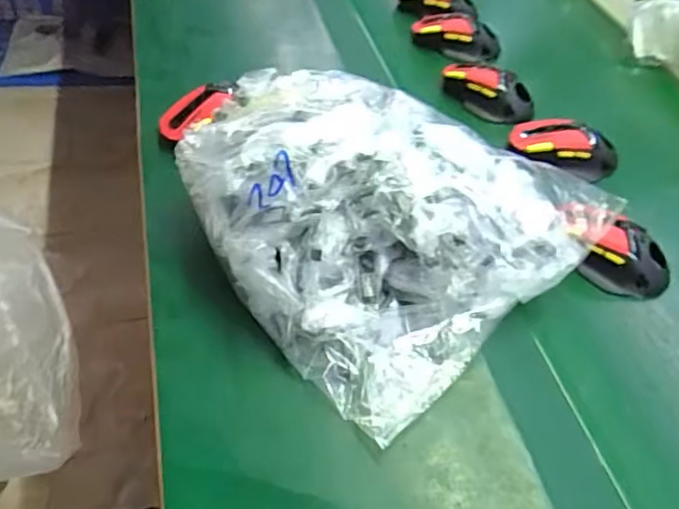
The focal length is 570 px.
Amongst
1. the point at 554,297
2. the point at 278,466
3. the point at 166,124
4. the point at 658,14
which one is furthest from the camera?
the point at 658,14

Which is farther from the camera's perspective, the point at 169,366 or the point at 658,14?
the point at 658,14

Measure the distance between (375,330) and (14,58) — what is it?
6.354ft

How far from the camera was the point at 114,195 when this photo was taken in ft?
4.94

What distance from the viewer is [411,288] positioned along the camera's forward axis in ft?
1.51

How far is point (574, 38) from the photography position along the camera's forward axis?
1023mm

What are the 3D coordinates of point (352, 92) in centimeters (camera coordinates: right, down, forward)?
(1.1, -13.8, 48.5)

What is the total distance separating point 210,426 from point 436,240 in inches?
8.43

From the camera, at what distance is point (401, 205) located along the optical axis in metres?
0.43

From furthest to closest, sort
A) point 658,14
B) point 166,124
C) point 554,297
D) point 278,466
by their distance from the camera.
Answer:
point 658,14 > point 166,124 > point 554,297 > point 278,466

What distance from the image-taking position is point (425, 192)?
17.14 inches

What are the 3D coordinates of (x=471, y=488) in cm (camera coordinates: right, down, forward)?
(8.9, 15.8, 38.4)

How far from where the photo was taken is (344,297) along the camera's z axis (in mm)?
451

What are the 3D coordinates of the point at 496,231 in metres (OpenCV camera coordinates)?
(0.123, -0.018, 0.446)

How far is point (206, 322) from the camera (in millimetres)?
462

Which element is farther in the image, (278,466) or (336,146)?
(336,146)

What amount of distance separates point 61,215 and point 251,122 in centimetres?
129.0

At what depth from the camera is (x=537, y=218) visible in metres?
0.46

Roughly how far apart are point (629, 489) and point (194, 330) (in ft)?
1.11

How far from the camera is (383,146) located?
46.0 centimetres

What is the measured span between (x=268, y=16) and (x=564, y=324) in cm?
58.8

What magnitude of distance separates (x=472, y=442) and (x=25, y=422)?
54.8 cm

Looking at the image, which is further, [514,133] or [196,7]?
[196,7]
